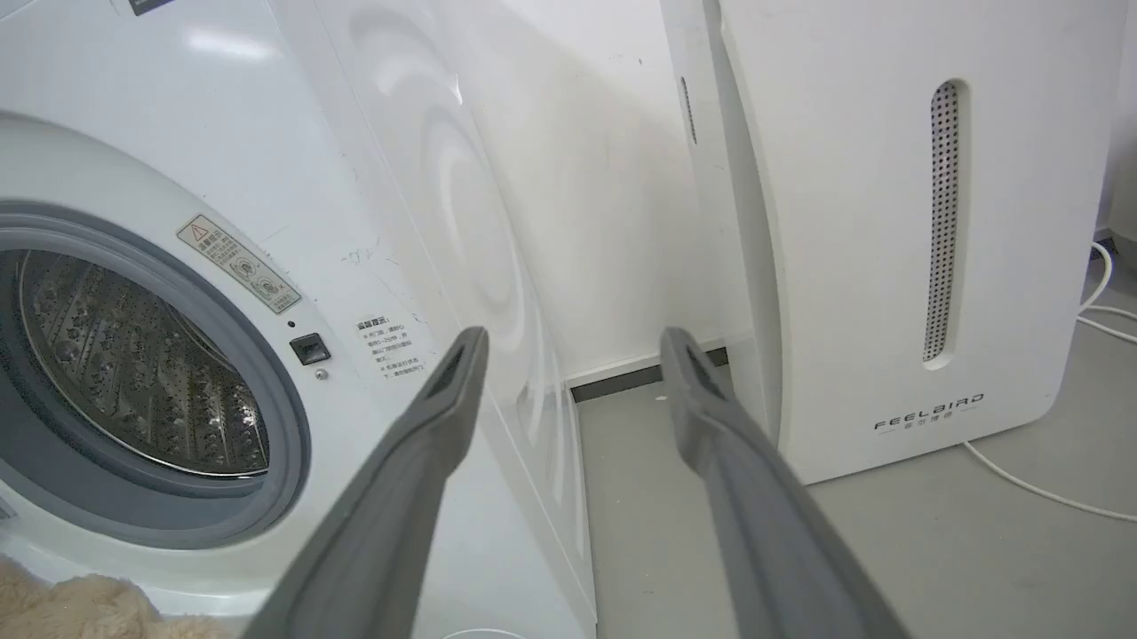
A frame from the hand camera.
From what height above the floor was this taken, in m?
0.589 meters
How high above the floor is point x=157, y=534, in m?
0.347 meters
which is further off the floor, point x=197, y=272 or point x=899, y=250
point x=197, y=272
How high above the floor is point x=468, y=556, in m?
0.256 meters
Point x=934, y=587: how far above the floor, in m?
0.000 meters
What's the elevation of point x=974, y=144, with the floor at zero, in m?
0.438 meters
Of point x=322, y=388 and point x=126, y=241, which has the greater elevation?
point x=126, y=241
